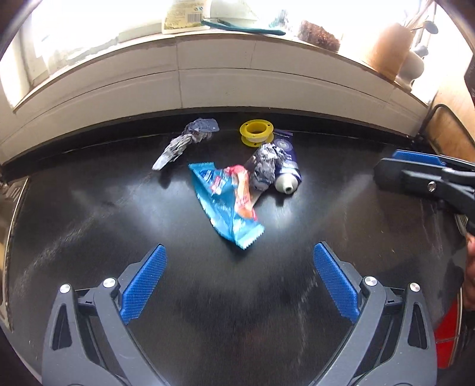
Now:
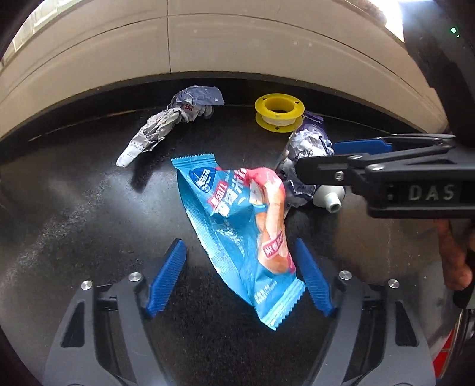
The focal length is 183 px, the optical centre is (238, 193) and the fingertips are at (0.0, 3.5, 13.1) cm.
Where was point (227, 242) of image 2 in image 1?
[221, 210]
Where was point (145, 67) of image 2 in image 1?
[164, 104]
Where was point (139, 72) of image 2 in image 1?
[160, 107]
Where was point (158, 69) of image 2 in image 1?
[174, 106]
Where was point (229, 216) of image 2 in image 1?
[221, 194]
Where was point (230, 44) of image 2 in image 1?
[222, 88]
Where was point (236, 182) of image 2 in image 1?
[225, 175]
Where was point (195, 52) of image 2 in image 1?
[199, 94]
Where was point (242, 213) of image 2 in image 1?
[228, 191]
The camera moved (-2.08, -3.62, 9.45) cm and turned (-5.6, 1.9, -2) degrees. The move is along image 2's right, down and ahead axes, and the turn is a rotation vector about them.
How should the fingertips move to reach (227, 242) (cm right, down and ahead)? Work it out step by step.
In image 1: (221, 210)
Lens distortion: small
Without the rotation = (221, 210) rotated by (5.6, -1.9, 2) degrees = (215, 191)
Disparity in y = 191 - 242 = -51 px
Pixels from centre = 191 - 193 = -2 px
Depth = (focal length × move down - pixels from centre × move ahead) / disparity = (183 × (-3.62) - (-2) × 9.45) / (-51) = (-662.46 - (-18.9)) / (-51) = -643.56 / (-51) = 12.6 cm
Right of the camera = (x - centre x) × depth / focal length = (227 - 238) × 12.6 / 183 = -0.8 cm
Down from the camera = (y - centre y) × depth / focal length = (242 - 193) × 12.6 / 183 = 3.4 cm
From the fingertips = (right, down, depth) - fingertips = (-0.8, 3.4, 12.6) - (0.0, 3.5, 13.1) = (-0.8, -0.1, -0.5) cm
Between the fingers? yes
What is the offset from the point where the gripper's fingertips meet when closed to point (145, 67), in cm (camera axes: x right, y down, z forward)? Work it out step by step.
In image 1: (164, 104)
Lens distortion: too large to triangulate
Estimated depth ≈ 15.6 cm
Right of the camera ≈ -10.8 cm
Down from the camera ≈ -14.7 cm
From the fingertips = (right, down, depth) - fingertips = (-10.8, -14.7, 15.6) - (0.0, 3.5, 13.1) = (-10.8, -18.2, 2.5) cm
Between the fingers? no
